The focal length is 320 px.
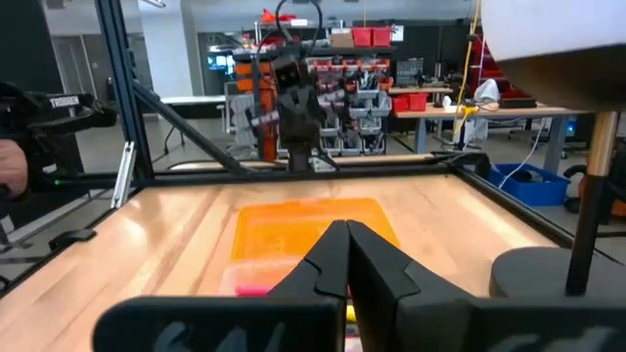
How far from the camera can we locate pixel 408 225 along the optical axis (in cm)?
51.6

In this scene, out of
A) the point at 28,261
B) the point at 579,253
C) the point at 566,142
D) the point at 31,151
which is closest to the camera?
the point at 579,253

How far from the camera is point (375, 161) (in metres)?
0.81

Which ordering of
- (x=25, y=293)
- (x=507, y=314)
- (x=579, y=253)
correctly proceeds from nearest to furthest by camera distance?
1. (x=507, y=314)
2. (x=579, y=253)
3. (x=25, y=293)

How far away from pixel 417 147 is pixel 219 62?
3287 millimetres

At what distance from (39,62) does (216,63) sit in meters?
2.49

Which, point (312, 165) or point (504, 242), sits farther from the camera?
point (312, 165)

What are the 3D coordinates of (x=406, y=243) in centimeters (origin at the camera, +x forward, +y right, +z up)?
(46.1, 13.4, -9.7)

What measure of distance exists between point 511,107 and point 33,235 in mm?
3710

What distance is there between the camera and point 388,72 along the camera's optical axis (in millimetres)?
2244

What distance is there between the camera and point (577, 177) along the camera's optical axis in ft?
8.18

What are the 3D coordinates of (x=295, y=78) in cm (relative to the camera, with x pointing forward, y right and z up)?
(54.9, -3.3, 17.1)

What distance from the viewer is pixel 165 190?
0.70 m

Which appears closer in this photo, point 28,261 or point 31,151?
point 31,151

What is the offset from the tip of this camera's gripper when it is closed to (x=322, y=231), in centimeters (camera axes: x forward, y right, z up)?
(37.8, 0.1, -6.4)

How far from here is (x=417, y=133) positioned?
2.61 m

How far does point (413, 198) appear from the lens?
615 mm

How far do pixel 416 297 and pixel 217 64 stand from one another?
504.9 cm

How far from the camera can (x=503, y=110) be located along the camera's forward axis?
7.718ft

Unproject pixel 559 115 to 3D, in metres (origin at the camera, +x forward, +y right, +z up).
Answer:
(2.680, 2.097, 0.527)

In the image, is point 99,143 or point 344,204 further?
point 99,143

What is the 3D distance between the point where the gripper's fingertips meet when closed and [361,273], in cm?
2.9

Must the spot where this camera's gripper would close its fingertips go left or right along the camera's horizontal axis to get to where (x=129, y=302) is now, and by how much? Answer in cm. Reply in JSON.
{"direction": "left", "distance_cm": 3.1}

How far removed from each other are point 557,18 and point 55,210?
3.32 m

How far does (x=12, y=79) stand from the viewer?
6.926 feet

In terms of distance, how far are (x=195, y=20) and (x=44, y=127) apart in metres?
4.55

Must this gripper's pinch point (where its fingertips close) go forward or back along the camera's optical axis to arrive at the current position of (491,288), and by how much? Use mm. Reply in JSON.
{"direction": "forward", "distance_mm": 237}
